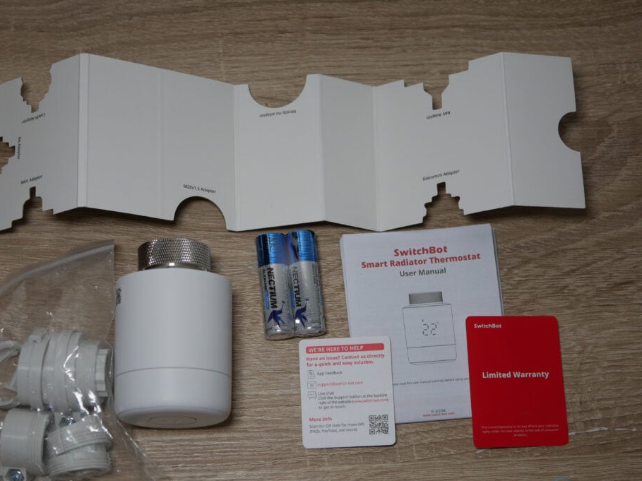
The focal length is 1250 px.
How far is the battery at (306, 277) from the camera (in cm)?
60.2
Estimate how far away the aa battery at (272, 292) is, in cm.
60.1
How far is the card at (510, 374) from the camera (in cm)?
59.6
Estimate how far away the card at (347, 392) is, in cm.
59.4
